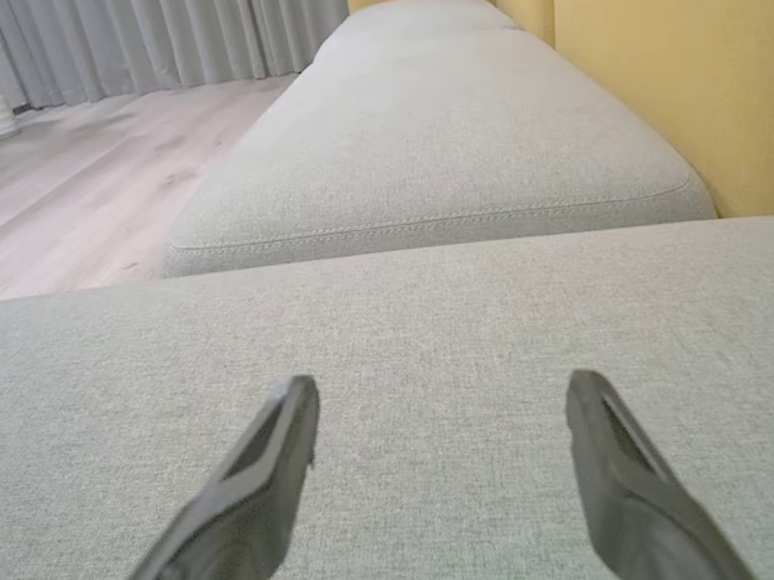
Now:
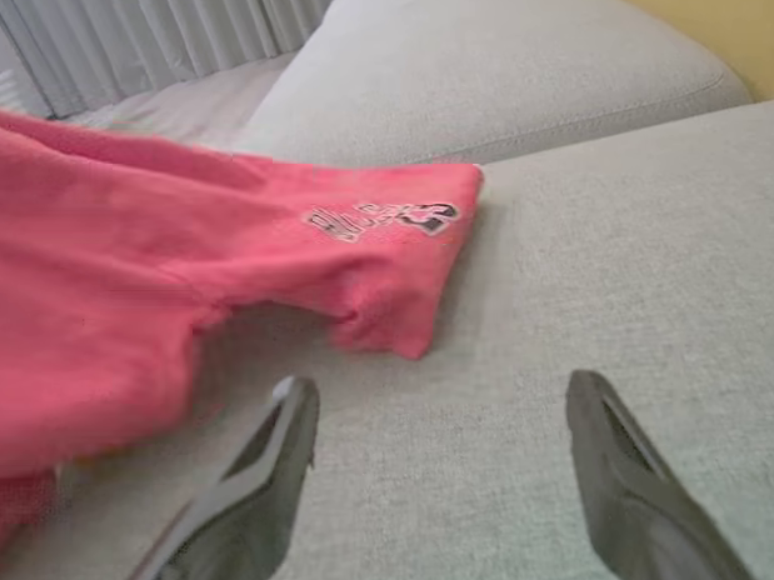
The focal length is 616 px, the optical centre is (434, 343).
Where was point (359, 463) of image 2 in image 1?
[298, 572]
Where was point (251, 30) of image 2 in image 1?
[243, 49]
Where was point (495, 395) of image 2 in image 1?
[441, 514]
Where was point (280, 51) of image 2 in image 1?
[269, 74]
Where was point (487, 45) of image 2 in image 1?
[471, 117]
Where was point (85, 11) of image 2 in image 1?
[76, 7]
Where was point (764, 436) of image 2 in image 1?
out of view
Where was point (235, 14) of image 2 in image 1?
[228, 32]
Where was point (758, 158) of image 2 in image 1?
[712, 286]
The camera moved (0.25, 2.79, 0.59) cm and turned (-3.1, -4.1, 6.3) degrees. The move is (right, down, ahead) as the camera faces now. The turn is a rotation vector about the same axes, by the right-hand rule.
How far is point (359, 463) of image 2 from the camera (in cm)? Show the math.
Match in image 1: (298, 572)
Lens distortion: small
With the camera's turn undone = (298, 572) rotated by (3.1, 4.1, -6.3) degrees = (369, 543)
Disparity in y = 543 − 463 = 80 px
Pixels from centre = 543 − 343 = 200 px
Depth = (focal length × move down − pixels from centre × move ahead) ÷ disparity = (616 × 2.79 − 200 × 0.59) ÷ 80 = (1718.64 − 118) ÷ 80 = 1600.64 ÷ 80 = 20.0 cm
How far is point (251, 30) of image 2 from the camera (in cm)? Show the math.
Match in image 1: (243, 49)
Lens distortion: small
With the camera's turn undone = (243, 49) rotated by (3.1, 4.1, -6.3) degrees = (253, 35)
Disparity in y = 35 − 30 = 5 px, too small to triangulate
Depth by eye ≈ 336.0 cm
